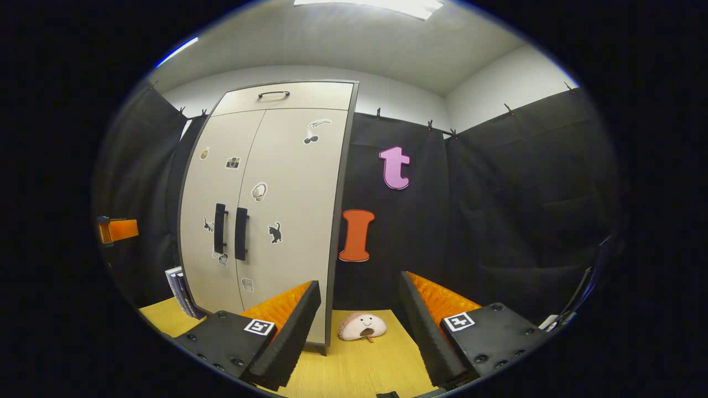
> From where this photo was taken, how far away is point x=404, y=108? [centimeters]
Point x=404, y=108 sits about 181.1cm away.
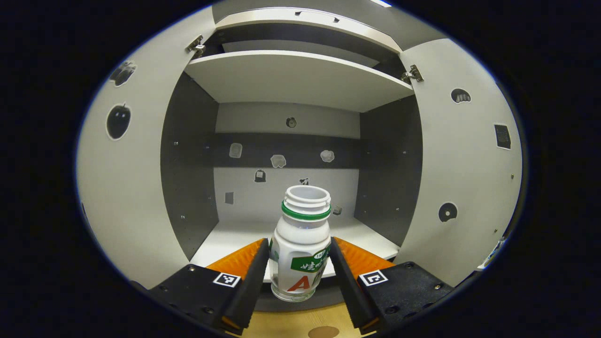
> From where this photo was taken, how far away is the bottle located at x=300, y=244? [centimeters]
The bottle located at x=300, y=244 sits about 9.6cm away.
